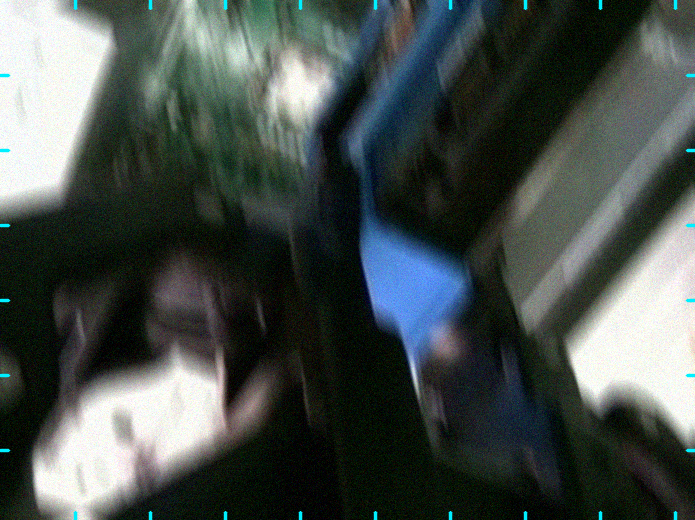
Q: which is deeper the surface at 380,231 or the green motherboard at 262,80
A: The green motherboard at 262,80
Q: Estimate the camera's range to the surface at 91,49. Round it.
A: Approx. 31 centimetres
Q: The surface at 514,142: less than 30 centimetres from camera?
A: Yep
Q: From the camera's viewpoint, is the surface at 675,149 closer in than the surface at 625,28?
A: Nope
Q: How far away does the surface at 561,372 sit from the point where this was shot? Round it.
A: Approx. 12 centimetres
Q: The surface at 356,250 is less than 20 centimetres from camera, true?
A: Yep
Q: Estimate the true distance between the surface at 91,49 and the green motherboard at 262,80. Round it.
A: Approx. 16 centimetres
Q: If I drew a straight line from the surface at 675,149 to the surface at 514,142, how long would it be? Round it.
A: Approx. 22 centimetres
